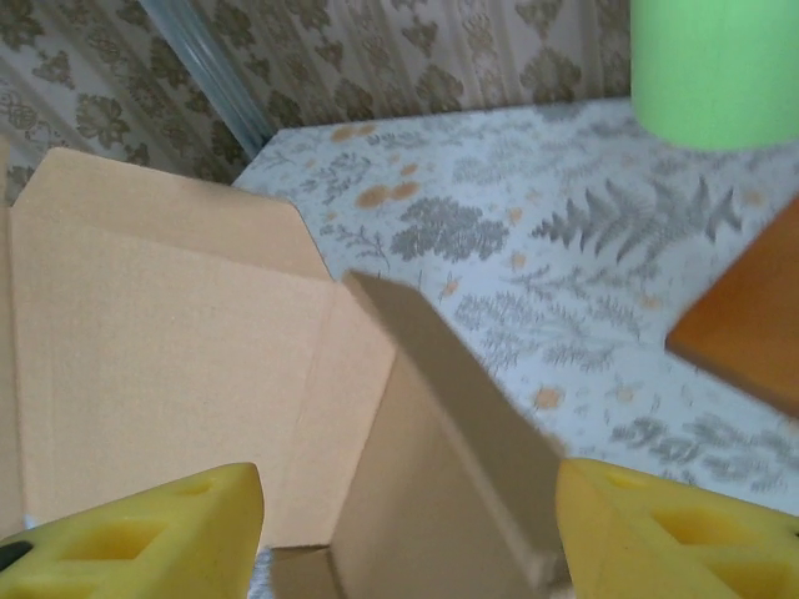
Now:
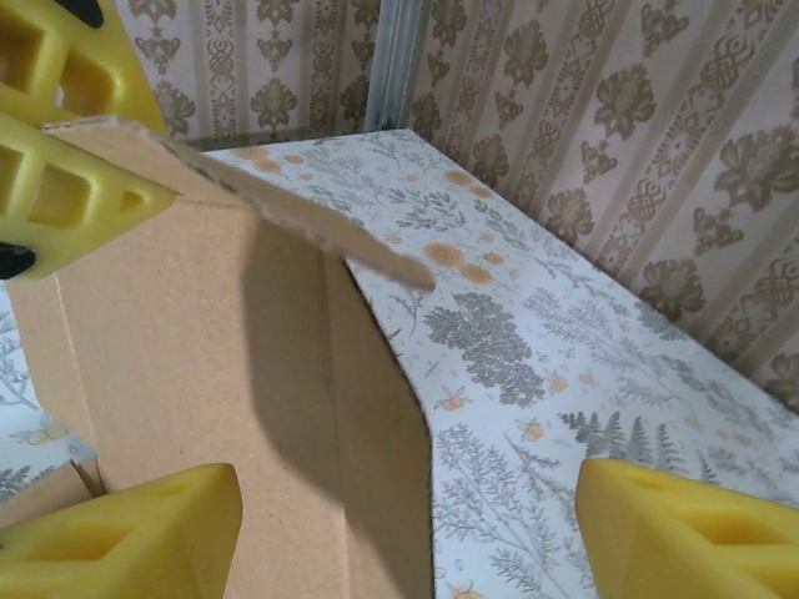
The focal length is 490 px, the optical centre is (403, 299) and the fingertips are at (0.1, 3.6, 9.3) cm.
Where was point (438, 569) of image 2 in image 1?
[512, 394]
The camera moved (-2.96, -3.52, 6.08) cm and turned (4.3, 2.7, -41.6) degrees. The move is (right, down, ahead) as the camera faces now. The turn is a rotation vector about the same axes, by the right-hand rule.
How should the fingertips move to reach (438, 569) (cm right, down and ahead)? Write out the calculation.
In image 1: (512, 394)
Lens distortion: small
Corrected for the turn = (512, 394) rotated by (-4.3, -2.7, 41.6) degrees = (387, 471)
Parallax in y = 471 - 569 = -98 px
Pixels from centre = 471 - 299 = 172 px
Depth = (focal length * move down - pixels from centre * move ahead) / parallax = (490 * (-3.52) - 172 * 6.08) / (-98) = (-1724.8 - 1045.76) / (-98) = -2770.56 / (-98) = 28.3 cm
Right of the camera: about 2.1 cm
Down from the camera: about 15.8 cm
From the fingertips = (right, down, depth) - fingertips = (2.1, 15.8, 28.3) - (0.1, 3.6, 9.3) = (2.0, 12.2, 19.0) cm
Between the fingers? no
